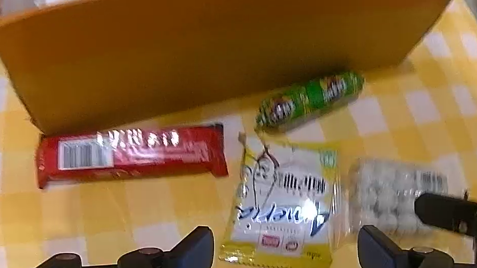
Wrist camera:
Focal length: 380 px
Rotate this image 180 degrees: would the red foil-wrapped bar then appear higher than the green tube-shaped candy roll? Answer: yes
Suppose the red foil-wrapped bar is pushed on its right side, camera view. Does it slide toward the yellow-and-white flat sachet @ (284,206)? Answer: no
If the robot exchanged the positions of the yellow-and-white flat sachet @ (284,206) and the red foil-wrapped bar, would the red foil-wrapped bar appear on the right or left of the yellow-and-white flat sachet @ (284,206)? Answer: right
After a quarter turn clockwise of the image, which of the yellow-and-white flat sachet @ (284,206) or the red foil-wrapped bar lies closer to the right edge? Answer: the red foil-wrapped bar
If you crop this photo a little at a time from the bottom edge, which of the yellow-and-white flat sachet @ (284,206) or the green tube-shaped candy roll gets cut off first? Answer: the yellow-and-white flat sachet
